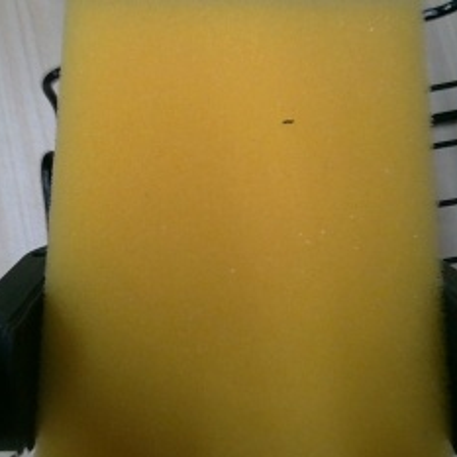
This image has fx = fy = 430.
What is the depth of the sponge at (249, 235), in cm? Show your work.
Real size ≈ 6.1 cm
Edge pixels: (50, 235), (434, 235)
Size in the image = 434 - 50 = 384 px
Distance from the camera = focal length × real size / size in the image = 430 × 6.1 / 384 = 6.8 cm
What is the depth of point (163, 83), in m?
0.065
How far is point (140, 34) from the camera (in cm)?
6.7
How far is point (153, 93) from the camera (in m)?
0.065
